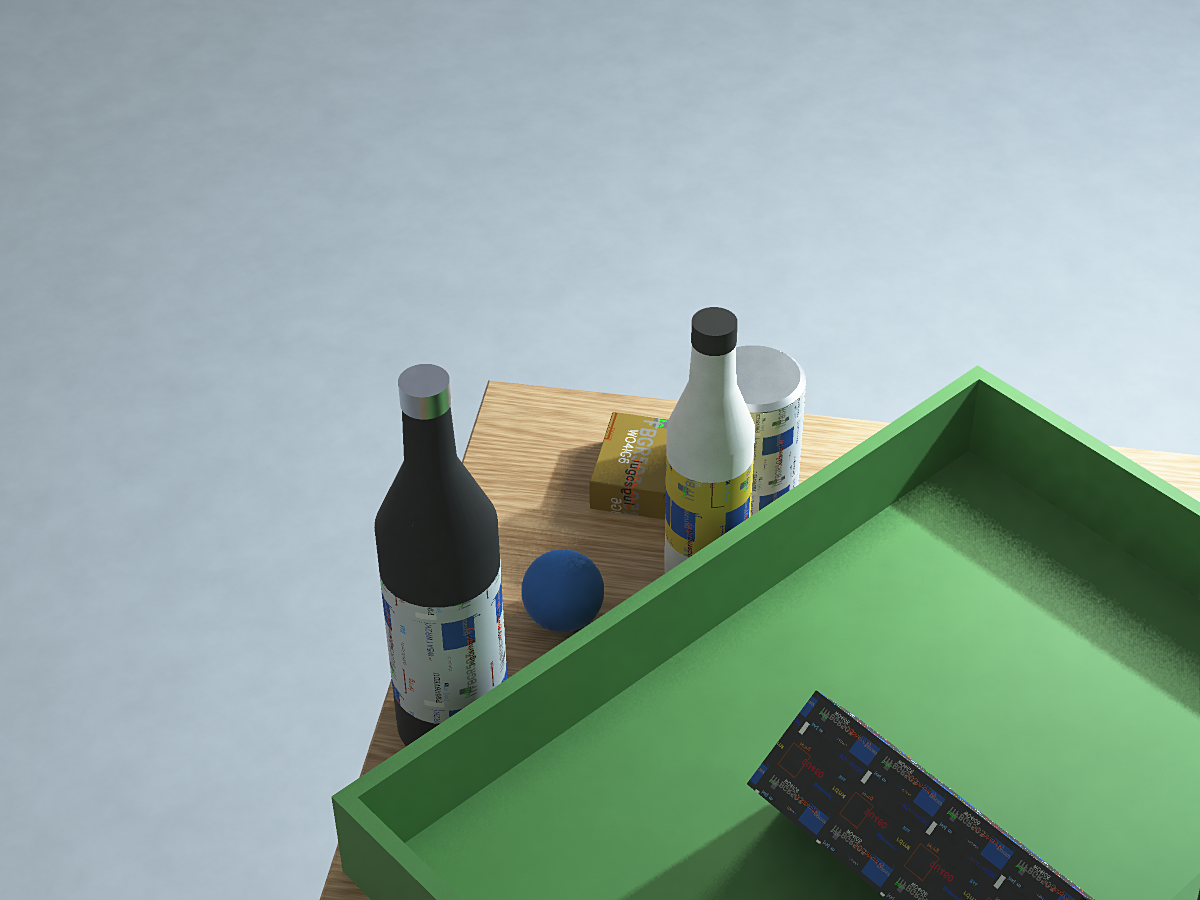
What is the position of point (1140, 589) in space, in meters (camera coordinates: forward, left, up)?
(1.496, -0.385, -0.099)

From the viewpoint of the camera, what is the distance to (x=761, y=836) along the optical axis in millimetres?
1338

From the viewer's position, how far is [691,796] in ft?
4.470

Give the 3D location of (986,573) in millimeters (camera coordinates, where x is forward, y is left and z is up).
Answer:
(1509, -278, -89)

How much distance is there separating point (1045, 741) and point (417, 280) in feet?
5.103

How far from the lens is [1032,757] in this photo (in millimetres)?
1384

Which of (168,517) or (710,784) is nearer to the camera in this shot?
(710,784)

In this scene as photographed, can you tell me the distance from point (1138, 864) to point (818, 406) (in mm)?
1317

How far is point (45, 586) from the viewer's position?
2380 millimetres

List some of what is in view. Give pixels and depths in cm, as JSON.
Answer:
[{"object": "bottle", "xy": [437, 567], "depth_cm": 126.5}]

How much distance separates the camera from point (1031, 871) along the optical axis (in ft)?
3.948

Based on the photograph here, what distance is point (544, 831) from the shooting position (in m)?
1.343

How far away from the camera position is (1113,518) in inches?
59.70

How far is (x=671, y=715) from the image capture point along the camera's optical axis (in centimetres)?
141.3

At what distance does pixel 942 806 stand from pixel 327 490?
4.490 feet

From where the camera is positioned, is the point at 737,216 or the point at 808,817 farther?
the point at 737,216

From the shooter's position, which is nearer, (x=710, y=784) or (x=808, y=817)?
(x=808, y=817)

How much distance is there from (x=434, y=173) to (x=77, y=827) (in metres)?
1.184
